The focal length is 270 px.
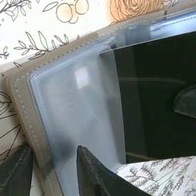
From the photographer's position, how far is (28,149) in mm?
131

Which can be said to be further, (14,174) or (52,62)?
(52,62)

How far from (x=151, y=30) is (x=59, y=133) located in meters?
0.08

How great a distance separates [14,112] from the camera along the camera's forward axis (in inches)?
5.24

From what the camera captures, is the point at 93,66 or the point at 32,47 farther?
the point at 93,66

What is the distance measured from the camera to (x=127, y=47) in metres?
0.15

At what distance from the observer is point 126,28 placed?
15.7 cm

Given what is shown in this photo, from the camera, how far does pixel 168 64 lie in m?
0.16

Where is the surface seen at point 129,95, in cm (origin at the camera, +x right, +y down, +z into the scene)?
(1.8, -0.1, 16.5)

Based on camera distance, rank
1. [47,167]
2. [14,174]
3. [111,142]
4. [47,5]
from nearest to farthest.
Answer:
[14,174] → [47,5] → [47,167] → [111,142]

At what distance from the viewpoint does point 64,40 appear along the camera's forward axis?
13.9cm

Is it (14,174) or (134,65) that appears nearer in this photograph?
(14,174)

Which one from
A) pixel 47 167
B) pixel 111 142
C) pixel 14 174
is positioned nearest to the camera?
pixel 14 174

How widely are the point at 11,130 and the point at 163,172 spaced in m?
0.16

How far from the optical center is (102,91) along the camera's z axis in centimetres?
15.6

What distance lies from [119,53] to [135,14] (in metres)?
0.03

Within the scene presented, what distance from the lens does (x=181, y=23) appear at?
16.5 cm

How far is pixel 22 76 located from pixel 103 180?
62 mm

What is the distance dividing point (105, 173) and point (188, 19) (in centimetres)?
10.9

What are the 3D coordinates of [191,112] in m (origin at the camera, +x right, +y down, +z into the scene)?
(0.052, 0.008, 0.161)

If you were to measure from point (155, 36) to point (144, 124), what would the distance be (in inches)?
2.10

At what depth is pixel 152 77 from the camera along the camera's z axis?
0.16 metres

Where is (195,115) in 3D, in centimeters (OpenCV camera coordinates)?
(5.5, 1.0, 16.2)
